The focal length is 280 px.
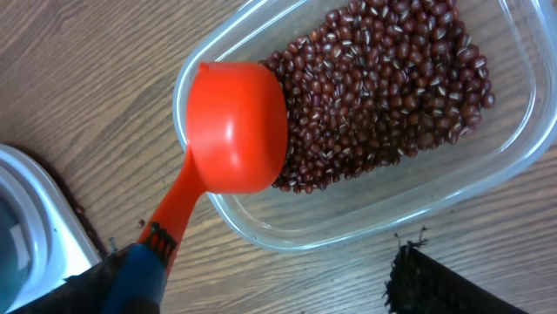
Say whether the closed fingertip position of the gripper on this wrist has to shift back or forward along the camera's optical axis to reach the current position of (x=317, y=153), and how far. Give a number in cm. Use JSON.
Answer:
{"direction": "forward", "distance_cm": 7.9}

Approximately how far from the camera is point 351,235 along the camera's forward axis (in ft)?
0.44

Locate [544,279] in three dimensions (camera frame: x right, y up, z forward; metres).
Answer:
(0.176, -0.081, 0.185)

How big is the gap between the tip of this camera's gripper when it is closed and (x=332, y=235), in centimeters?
4.9

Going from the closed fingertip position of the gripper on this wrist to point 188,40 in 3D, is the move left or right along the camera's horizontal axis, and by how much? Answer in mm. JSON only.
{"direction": "left", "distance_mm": 65}

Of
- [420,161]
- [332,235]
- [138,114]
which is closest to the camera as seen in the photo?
[332,235]

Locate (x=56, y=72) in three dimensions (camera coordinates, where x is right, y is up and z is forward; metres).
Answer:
(-0.191, 0.072, 0.243)

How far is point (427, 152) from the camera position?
0.18m

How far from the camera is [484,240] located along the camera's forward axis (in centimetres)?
18.8

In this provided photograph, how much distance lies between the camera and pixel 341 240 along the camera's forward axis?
0.14 metres

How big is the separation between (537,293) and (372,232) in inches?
5.97

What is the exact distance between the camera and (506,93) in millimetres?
168

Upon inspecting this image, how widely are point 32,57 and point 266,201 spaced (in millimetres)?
242

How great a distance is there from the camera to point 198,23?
0.670 feet

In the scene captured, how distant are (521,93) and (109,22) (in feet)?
0.95

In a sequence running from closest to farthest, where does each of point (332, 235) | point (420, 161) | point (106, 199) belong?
point (332, 235), point (420, 161), point (106, 199)

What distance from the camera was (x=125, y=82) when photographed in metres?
0.23

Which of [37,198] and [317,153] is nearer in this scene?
[317,153]

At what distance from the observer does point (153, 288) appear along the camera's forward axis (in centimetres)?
7.2

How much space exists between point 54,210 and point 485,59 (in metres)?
0.33

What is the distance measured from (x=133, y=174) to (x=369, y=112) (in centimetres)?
20.2

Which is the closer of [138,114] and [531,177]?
[531,177]

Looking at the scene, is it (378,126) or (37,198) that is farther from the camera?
(37,198)

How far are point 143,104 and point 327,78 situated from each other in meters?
0.15

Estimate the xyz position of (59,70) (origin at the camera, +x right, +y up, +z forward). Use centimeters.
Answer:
(-18.7, 7.4, 24.2)

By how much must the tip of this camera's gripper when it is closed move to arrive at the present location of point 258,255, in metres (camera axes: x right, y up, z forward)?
(-0.014, -0.047, 0.138)

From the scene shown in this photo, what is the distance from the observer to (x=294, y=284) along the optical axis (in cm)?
23.0
